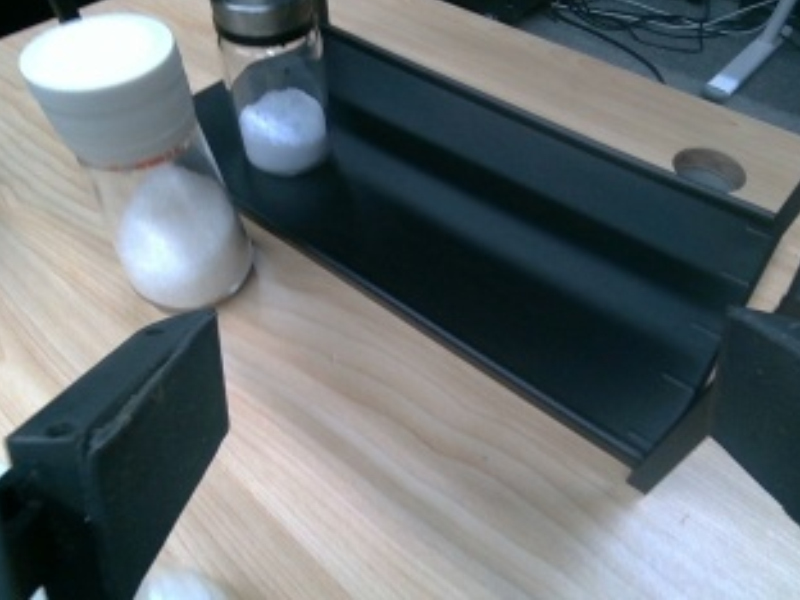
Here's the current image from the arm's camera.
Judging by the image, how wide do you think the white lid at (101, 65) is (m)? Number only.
0.052
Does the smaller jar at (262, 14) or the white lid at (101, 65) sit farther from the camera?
smaller jar
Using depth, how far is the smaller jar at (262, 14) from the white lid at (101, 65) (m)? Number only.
0.104
